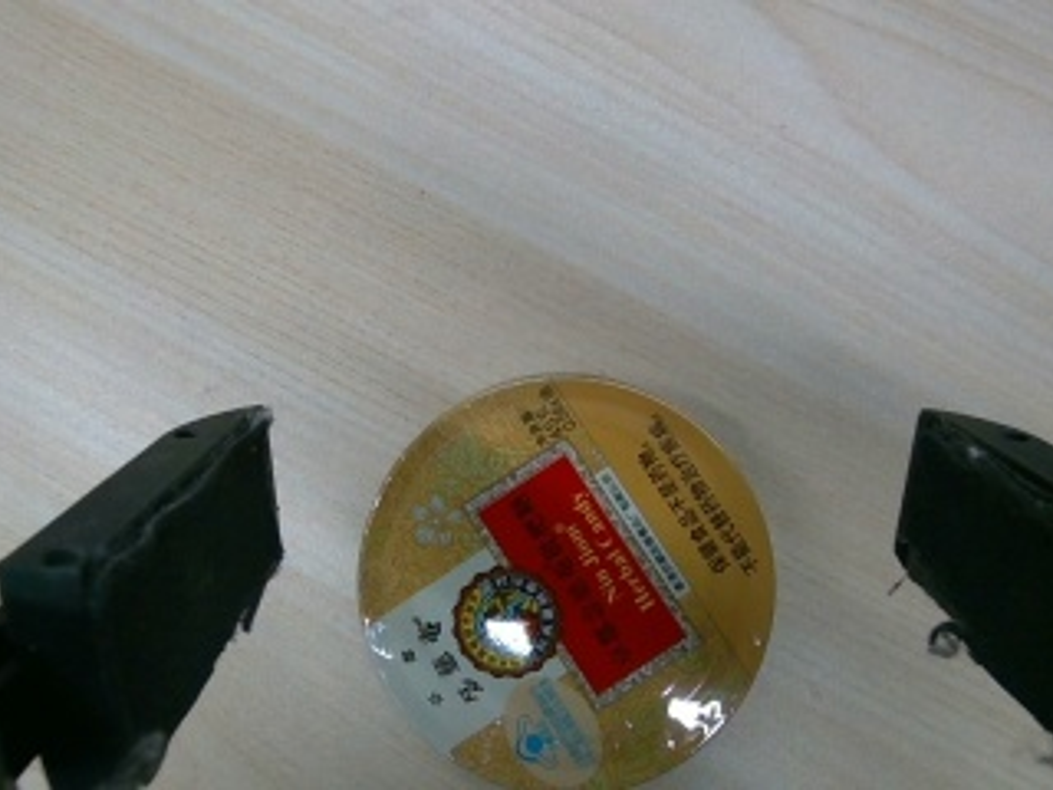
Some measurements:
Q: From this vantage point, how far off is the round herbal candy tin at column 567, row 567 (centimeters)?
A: 12
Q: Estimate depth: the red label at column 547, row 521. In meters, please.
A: 0.12
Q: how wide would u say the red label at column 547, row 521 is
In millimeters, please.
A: 15
